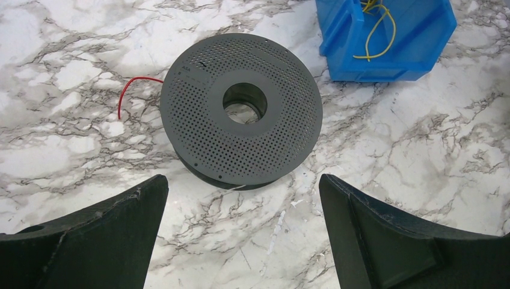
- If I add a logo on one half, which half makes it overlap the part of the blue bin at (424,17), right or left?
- right
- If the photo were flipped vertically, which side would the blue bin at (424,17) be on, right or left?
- right
